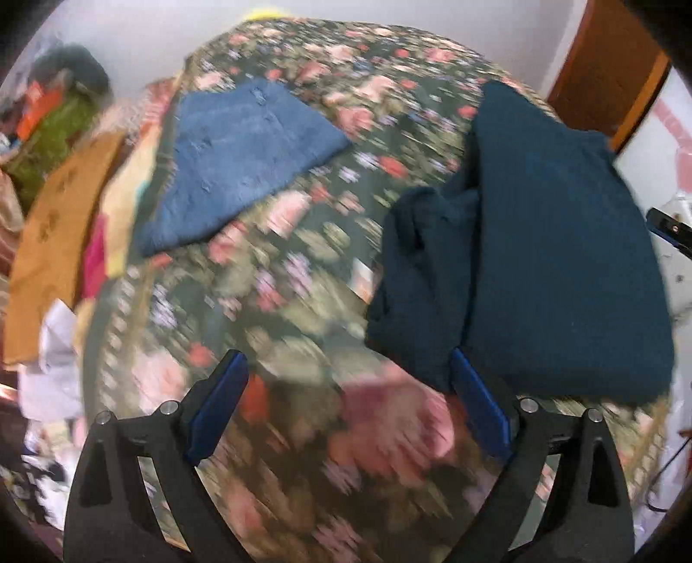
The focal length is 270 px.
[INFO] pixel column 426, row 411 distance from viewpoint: 10 centimeters
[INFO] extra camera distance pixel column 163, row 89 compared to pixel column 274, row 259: 33 centimeters
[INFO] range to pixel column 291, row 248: 16 centimeters
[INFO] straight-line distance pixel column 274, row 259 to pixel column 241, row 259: 5 centimeters
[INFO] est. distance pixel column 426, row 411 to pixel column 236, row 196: 25 centimeters
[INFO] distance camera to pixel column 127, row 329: 17 centimeters
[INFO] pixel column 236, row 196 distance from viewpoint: 24 centimeters
